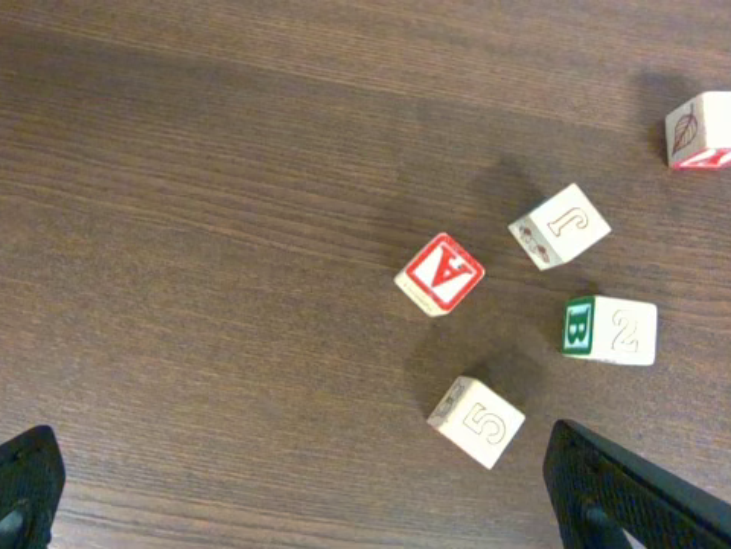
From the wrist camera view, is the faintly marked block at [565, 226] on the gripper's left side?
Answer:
Nope.
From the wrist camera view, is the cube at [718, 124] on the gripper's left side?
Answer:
Nope.
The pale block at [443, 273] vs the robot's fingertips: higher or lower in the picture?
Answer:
Higher.
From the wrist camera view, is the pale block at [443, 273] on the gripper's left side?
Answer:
Nope.
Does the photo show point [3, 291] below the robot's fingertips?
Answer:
Nope.
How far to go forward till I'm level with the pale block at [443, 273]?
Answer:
14.8 cm.
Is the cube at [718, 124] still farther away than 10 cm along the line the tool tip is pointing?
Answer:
Yep.
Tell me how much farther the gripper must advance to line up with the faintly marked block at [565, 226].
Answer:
16.2 cm.
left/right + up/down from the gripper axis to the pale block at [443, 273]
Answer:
Right: 6.7 cm, down: 3.3 cm.
